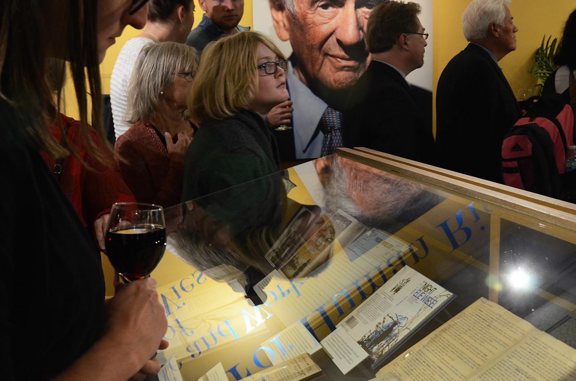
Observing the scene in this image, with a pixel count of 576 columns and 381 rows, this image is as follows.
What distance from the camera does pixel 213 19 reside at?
11.2 ft

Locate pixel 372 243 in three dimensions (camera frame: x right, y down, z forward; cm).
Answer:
(22, 13, 133)

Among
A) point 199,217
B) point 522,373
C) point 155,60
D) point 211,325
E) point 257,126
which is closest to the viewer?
point 522,373

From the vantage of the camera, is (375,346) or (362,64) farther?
(362,64)

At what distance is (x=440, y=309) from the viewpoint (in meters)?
1.01

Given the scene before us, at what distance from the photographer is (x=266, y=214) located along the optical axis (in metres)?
1.51

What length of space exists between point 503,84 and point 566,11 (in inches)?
118

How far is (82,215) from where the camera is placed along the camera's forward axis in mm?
1956

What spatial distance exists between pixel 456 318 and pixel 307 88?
3.40m

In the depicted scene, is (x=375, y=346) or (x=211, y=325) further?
(x=211, y=325)

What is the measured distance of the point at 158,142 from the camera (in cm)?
257

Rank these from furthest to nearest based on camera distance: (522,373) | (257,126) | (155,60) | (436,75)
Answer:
(436,75) > (155,60) > (257,126) > (522,373)

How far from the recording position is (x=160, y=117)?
8.62 feet

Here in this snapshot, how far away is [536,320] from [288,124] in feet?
11.1

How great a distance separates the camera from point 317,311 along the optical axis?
1158 mm

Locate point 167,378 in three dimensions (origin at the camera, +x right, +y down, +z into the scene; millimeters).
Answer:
(-244, 384, 1077)

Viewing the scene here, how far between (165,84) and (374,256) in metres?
1.67

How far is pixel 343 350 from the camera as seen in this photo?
103 centimetres

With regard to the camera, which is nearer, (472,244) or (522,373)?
(522,373)

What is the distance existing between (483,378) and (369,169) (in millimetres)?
955

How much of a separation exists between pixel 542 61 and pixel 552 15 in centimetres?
50

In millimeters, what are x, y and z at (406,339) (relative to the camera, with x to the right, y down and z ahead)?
(226, 285, 985)

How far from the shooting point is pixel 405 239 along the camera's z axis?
49.9 inches
